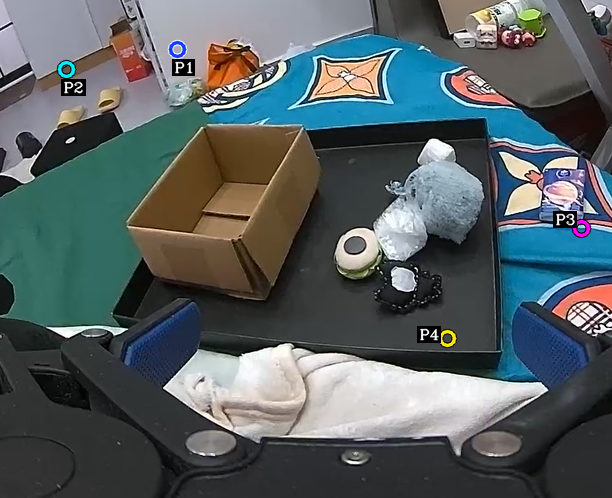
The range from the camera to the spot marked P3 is 0.48 m.
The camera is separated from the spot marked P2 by 2.63 m.
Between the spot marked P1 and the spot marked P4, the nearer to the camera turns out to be the spot marked P4.
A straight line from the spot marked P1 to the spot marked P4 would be 1.73 m long.
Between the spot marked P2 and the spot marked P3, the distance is 3.02 m.
